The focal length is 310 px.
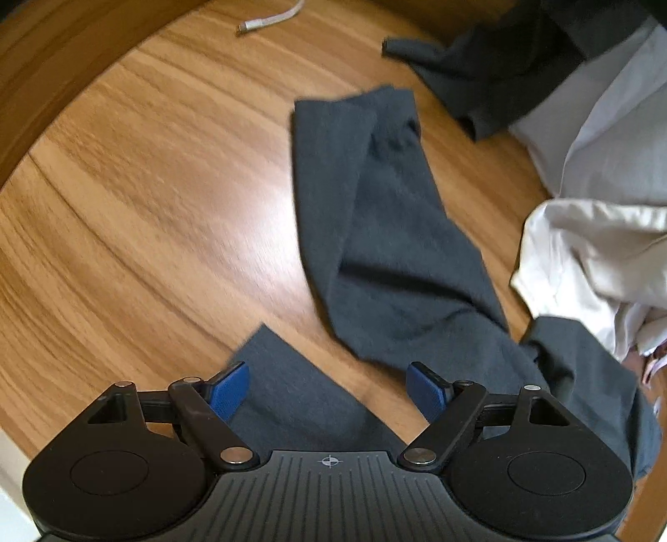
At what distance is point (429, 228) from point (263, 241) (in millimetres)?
105

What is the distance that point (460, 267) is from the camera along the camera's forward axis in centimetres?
18.5

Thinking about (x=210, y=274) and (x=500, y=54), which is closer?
(x=210, y=274)

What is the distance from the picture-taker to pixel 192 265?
0.172 metres

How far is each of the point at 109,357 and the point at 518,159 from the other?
0.397 meters

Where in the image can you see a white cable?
(271, 18)

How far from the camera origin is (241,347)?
0.173 m

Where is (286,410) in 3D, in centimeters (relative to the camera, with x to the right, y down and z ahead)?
(-2.5, 7.4, 17.3)

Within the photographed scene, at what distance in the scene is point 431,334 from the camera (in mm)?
189

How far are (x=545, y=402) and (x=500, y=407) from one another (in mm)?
17

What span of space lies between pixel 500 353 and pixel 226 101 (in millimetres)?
258

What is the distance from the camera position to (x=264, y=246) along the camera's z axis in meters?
0.186

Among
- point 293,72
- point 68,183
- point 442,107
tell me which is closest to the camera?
point 68,183

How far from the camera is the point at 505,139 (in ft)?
0.888

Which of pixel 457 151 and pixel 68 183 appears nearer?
pixel 68 183

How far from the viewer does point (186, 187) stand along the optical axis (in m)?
0.178

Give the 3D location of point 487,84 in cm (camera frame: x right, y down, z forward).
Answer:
(16.6, -21.0, 24.7)

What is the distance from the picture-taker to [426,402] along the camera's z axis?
0.114m
